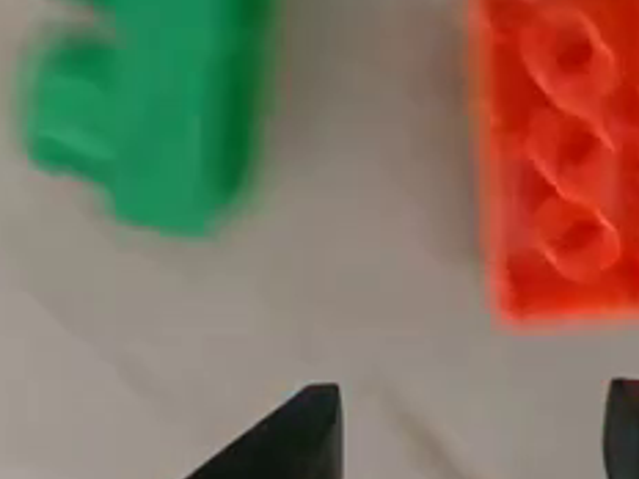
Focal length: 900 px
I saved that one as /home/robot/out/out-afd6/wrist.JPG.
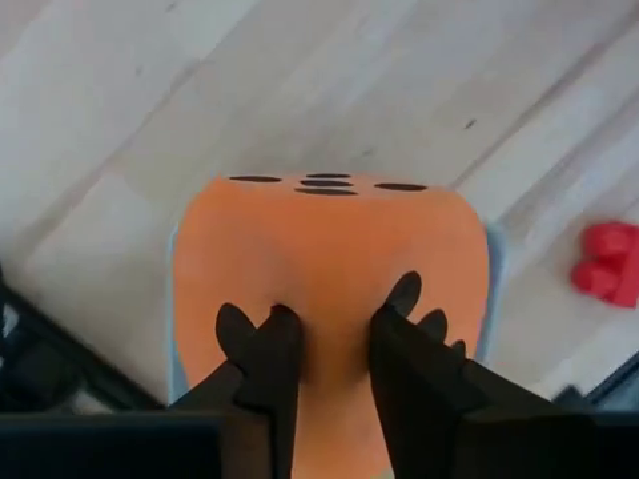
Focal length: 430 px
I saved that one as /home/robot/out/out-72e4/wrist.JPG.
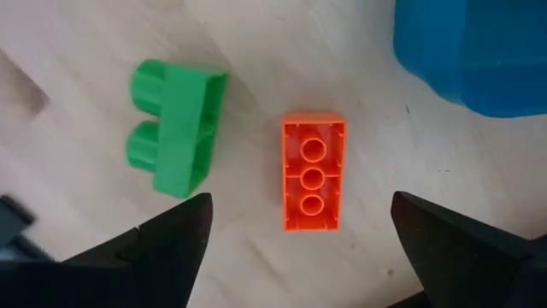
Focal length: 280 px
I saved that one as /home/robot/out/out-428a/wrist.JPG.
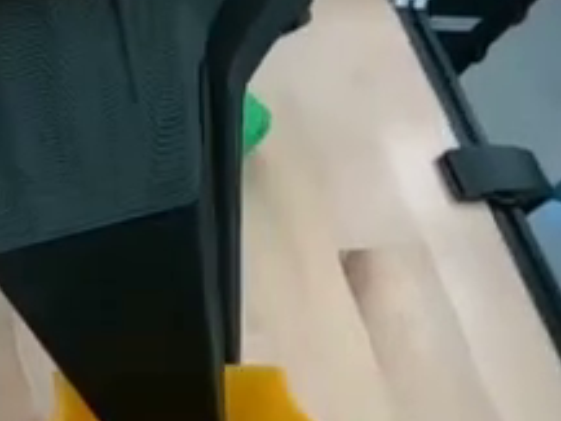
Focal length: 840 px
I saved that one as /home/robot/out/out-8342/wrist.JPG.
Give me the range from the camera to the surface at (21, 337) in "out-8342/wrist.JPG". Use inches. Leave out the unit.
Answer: 10.8
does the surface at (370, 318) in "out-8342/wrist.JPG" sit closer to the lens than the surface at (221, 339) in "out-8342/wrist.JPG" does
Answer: no
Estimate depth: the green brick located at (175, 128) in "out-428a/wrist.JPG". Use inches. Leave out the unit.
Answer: 5.1
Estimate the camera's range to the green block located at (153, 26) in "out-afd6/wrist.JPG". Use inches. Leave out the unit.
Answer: 5.6
